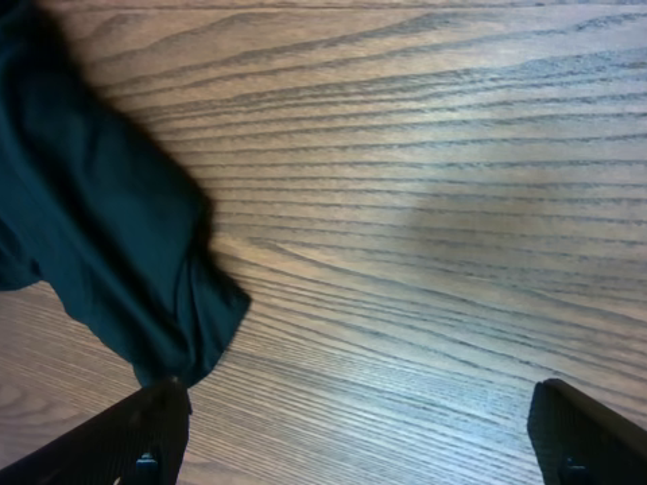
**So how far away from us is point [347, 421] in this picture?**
Point [347, 421] sits about 25.4 cm away.

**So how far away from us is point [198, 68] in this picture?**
Point [198, 68] sits about 24.5 cm away.

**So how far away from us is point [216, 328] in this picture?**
Point [216, 328] sits about 26.8 cm away.

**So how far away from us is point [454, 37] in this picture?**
Point [454, 37] sits about 18.9 cm away.

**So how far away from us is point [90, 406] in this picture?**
Point [90, 406] sits about 34.6 cm away.

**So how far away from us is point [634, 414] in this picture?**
Point [634, 414] sits about 19.0 cm away.

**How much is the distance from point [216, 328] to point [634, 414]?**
22.3 cm

